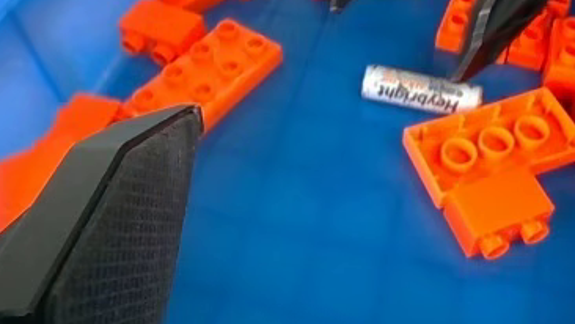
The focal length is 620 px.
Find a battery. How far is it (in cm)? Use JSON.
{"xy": [387, 85], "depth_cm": 23.3}
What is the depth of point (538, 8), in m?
0.209
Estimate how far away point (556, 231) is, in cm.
20.4
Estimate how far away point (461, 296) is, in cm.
19.1
